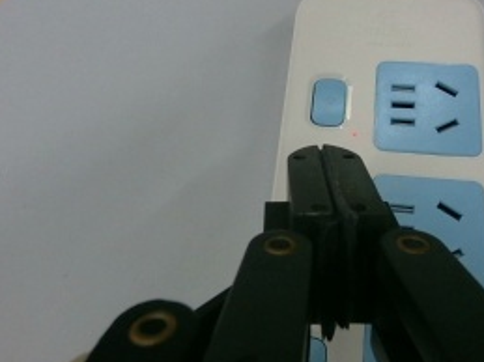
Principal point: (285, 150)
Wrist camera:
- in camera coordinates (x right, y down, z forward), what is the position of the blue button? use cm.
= [1.5, -1.3, 14.2]
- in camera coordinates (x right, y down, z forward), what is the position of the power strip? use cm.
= [3.6, -2.0, 14.1]
